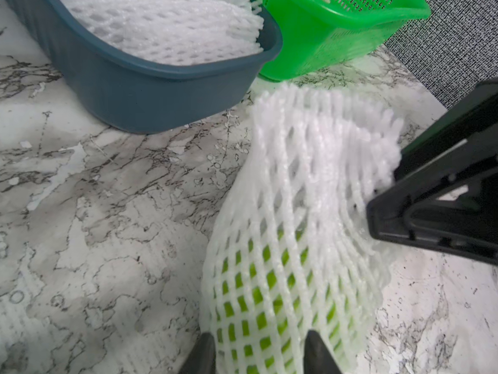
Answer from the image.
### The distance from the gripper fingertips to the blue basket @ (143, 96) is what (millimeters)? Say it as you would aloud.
One hundred thirty-four millimetres

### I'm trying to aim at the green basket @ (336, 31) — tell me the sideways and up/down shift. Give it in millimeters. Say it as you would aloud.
Seventy millimetres right / eighty-three millimetres up

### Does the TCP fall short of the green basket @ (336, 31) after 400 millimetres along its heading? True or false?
False

